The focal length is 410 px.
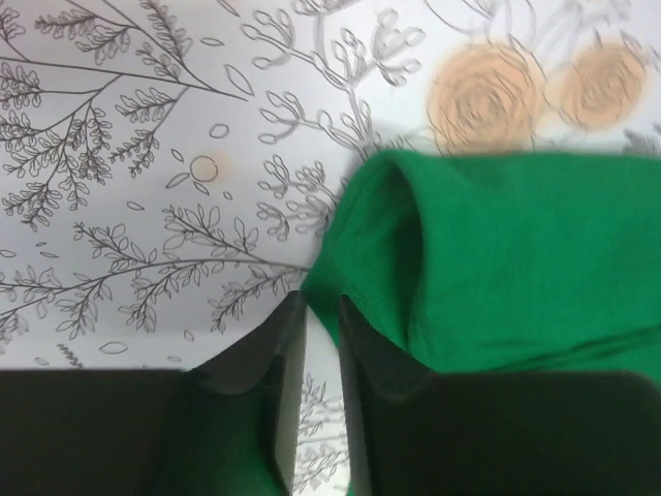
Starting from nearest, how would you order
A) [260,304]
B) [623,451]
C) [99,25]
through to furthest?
[623,451] < [99,25] < [260,304]

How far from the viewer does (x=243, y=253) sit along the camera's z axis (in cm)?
14.9

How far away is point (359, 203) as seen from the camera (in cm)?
13.7

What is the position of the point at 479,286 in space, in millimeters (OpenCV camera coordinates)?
(50, 11, 128)

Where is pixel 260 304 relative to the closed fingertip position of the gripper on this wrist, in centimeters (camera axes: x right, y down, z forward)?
(-2.3, 0.2, 0.8)

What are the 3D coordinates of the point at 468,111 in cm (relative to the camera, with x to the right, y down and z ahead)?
(4.9, -4.7, 13.6)

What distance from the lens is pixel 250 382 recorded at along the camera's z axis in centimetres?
6.9

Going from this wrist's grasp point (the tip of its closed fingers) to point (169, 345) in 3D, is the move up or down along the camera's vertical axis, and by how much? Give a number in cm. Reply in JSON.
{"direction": "down", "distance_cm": 2.0}

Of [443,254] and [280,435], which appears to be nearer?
[280,435]

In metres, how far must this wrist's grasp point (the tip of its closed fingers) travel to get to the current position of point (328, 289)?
0.006

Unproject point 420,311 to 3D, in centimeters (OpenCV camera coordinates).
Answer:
(3.2, 2.0, 13.3)

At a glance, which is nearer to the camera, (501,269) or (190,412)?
(190,412)

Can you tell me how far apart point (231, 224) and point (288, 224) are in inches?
0.79

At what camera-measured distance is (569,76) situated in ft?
0.439

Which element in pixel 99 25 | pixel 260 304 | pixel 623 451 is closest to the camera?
pixel 623 451

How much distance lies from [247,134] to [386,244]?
0.195ft

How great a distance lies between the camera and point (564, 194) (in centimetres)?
13.3

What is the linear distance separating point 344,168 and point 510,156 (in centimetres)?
5.7

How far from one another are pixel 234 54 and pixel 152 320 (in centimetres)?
10.1

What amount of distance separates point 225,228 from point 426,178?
7.1 cm

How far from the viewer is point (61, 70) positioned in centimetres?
12.2

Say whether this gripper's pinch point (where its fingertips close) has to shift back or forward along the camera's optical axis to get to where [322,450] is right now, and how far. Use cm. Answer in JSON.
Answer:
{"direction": "forward", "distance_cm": 3.9}

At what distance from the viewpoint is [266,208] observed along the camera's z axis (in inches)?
5.64

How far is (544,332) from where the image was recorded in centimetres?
14.3

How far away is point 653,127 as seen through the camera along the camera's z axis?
142 millimetres

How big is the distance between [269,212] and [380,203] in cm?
3.9

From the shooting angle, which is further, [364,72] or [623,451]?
[364,72]
